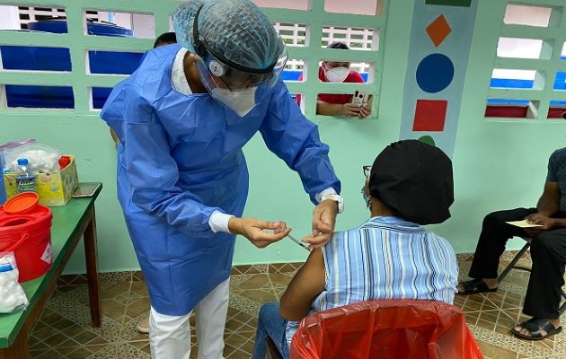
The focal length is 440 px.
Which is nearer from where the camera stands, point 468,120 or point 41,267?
point 41,267

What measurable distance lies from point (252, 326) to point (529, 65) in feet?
6.83

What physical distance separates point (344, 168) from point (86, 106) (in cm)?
135

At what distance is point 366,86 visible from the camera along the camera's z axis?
232 cm

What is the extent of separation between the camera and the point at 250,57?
99 centimetres

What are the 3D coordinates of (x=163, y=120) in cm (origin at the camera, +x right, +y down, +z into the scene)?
(-30, -15, 112)

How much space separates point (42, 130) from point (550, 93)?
2.74m

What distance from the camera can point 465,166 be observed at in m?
2.62

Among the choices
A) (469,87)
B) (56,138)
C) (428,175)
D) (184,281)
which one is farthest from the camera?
(469,87)

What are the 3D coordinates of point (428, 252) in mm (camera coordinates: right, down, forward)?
(368, 186, 1115)

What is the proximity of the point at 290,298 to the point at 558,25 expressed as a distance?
2345 mm

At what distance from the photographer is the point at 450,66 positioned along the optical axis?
2.37 meters

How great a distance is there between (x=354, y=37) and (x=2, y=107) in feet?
12.8

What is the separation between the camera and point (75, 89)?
2.01 metres

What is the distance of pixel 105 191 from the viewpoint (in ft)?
7.25

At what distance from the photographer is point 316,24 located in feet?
7.07

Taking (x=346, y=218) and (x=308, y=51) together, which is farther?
(x=346, y=218)

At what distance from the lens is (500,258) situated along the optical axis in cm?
291

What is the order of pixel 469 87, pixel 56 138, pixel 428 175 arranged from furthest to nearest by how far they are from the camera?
pixel 469 87
pixel 56 138
pixel 428 175

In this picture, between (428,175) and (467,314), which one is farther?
(467,314)

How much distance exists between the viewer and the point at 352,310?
0.97 metres

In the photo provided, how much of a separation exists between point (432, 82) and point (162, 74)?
169 centimetres

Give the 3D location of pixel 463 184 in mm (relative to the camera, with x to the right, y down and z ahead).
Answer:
(1090, 30, 2664)
